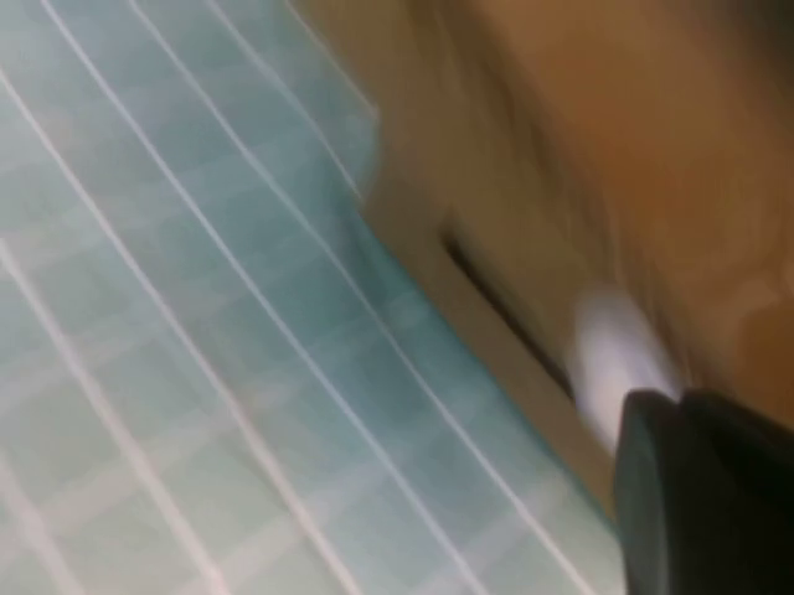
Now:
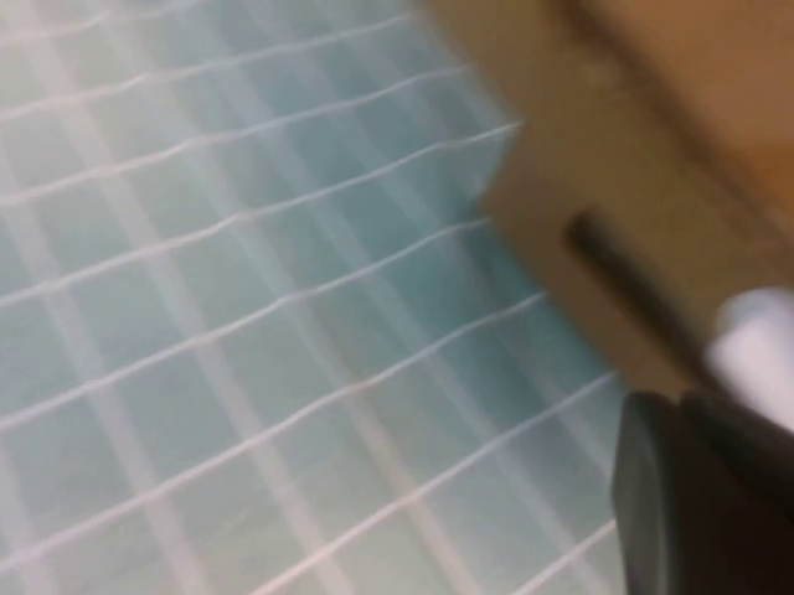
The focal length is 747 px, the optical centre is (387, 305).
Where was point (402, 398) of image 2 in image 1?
[291, 417]
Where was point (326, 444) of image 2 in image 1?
[214, 470]
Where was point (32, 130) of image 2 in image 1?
out of view
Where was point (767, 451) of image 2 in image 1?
on the gripper
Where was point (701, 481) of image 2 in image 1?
on the gripper
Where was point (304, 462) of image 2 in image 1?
[191, 491]
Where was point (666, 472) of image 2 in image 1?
on the gripper
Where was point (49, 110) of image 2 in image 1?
out of view
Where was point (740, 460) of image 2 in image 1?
on the gripper
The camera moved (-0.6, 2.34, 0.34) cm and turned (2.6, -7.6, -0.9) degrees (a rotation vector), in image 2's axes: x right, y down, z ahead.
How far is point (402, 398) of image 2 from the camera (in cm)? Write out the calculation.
In image 1: (291, 417)
Lens distortion: small
Without the rotation = (291, 417) rotated by (-2.6, 7.6, 0.9) degrees = (388, 450)
Shift in y = 450 - 398 = 52 px
Pixels from centre = 450 - 305 = 145 px
Depth = (focal length × move down - pixels from centre × move ahead) / shift = (747 × 2.34 - 145 × 0.34) / 52 = (1747.98 - 49.3) / 52 = 1698.68 / 52 = 32.7 cm
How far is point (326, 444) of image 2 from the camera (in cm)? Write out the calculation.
In image 1: (214, 470)
Lens distortion: small
Without the rotation = (214, 470) rotated by (-2.6, 7.6, 0.9) degrees = (312, 500)
Shift in y = 500 - 444 = 56 px
Pixels from centre = 500 - 305 = 195 px
Depth = (focal length × move down - pixels from centre × move ahead) / shift = (747 × 2.34 - 195 × 0.34) / 56 = (1747.98 - 66.3) / 56 = 1681.68 / 56 = 30.0 cm
